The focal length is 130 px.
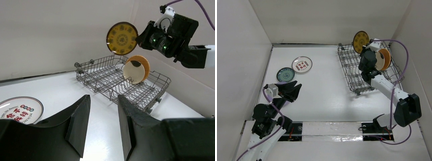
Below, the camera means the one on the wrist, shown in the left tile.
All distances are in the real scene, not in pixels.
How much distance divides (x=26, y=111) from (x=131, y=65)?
61.8 centimetres

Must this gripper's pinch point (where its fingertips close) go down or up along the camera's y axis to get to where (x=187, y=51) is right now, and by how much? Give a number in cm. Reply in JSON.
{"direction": "up", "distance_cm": 10.6}

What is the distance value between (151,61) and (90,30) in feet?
1.61

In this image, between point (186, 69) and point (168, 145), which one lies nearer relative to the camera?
point (168, 145)

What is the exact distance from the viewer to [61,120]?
0.251ft

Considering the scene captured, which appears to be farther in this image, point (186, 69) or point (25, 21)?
point (186, 69)

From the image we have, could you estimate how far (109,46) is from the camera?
61.8 centimetres

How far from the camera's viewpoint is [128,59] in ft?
2.88

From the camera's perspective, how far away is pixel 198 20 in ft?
2.24

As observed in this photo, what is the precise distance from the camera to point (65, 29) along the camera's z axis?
0.71 m

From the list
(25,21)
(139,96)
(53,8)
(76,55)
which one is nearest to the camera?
(25,21)

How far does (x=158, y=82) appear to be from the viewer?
923mm

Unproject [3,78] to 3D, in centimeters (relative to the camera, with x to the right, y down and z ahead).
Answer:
(-51.6, -2.0, 63.9)

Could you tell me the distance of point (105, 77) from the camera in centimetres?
85.2

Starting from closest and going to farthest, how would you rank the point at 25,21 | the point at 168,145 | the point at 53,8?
1. the point at 168,145
2. the point at 25,21
3. the point at 53,8

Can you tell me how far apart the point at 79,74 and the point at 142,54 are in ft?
1.70

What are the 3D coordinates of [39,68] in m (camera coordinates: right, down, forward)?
(-0.383, -0.079, 0.729)

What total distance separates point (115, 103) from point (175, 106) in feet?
1.18

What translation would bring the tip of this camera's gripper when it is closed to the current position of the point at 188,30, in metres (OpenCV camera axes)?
(0.232, -0.161, 0.217)

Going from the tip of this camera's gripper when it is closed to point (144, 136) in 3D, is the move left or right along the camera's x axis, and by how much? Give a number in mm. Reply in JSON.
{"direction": "right", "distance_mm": 19}

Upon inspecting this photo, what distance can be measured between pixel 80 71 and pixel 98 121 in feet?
1.16

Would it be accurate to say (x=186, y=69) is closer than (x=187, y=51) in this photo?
No

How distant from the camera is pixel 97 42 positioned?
0.89 metres

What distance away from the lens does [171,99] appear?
0.80 metres

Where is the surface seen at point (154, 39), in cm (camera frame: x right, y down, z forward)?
(15.7, -14.6, 44.4)

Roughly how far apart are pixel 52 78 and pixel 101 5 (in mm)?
513

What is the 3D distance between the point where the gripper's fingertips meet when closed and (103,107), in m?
0.49
